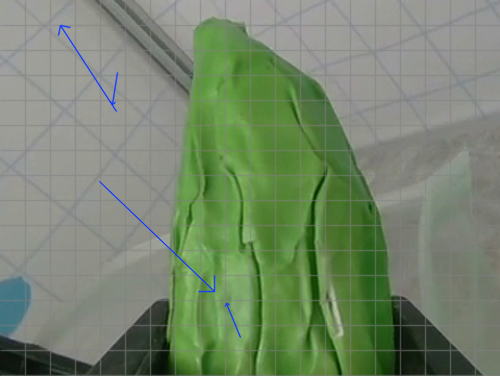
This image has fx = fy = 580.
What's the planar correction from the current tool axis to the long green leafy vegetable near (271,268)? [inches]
Move the gripper 0.1 inches left and 1.0 inches up.
